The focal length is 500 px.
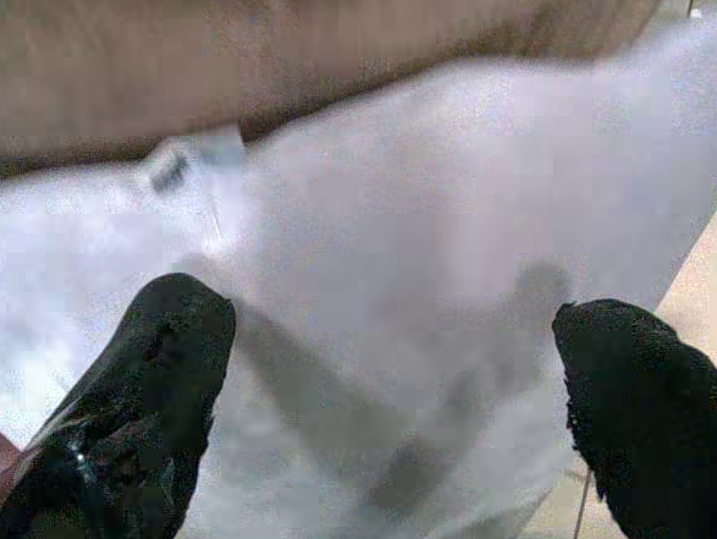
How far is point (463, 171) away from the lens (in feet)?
0.462

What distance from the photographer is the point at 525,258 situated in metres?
0.143

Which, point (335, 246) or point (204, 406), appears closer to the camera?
point (204, 406)

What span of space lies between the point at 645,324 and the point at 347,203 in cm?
7.7

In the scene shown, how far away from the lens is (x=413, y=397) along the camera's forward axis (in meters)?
0.155

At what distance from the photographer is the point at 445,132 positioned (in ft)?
0.466

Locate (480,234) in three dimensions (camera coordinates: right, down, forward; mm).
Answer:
(35, -10, 141)

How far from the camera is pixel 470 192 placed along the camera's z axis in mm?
141

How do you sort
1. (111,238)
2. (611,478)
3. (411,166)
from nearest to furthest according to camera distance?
(611,478)
(111,238)
(411,166)

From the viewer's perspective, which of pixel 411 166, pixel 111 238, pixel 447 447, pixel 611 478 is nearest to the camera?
pixel 611 478

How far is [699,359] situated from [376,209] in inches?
3.26

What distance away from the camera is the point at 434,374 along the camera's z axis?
152 mm

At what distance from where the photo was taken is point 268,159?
0.129 meters

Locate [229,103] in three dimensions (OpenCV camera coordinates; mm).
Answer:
(-36, -45, 136)

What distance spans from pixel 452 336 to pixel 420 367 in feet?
0.044

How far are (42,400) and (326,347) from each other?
0.239 ft

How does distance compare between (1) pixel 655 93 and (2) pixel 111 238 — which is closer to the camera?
(2) pixel 111 238

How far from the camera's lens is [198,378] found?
81 mm

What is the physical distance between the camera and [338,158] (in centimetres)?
13.5

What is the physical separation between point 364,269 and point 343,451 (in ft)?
0.192

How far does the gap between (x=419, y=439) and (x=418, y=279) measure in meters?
0.062

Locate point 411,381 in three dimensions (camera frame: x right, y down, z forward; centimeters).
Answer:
(1.6, 3.4, 15.0)

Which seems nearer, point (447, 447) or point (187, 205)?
point (187, 205)
